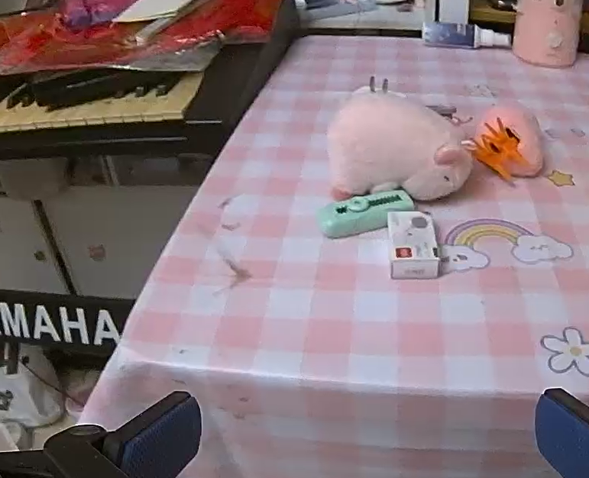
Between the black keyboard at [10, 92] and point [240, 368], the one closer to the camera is point [240, 368].
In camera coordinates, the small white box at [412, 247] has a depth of 36.6 centimeters.
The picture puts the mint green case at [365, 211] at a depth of 40.2 centimeters.
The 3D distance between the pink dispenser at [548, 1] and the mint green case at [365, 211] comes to 43.6 centimeters.
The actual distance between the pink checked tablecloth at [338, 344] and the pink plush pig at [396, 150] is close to 15.3 centimeters.
